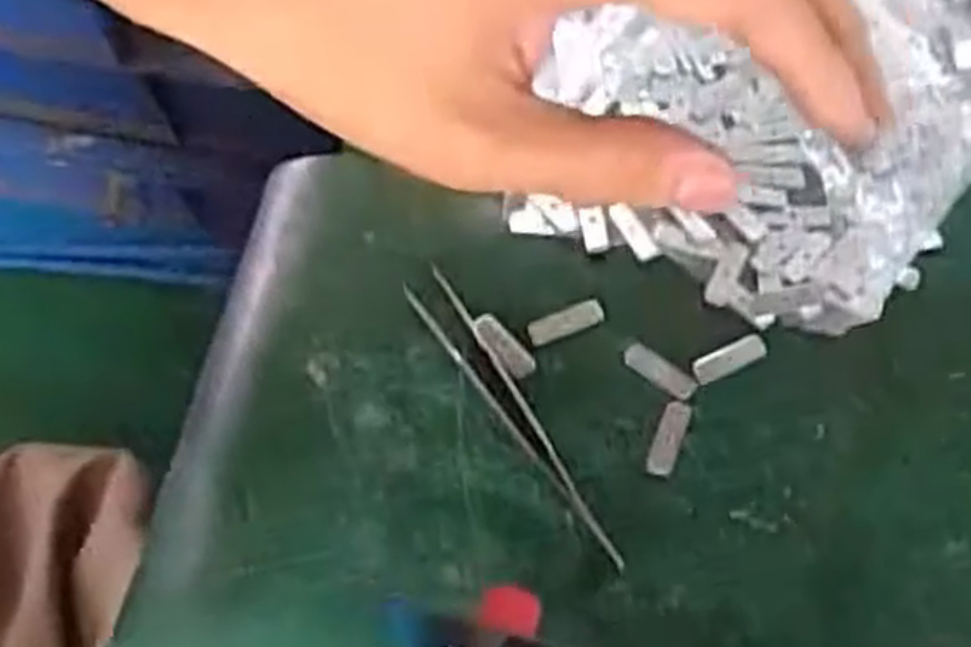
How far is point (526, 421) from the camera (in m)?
0.34
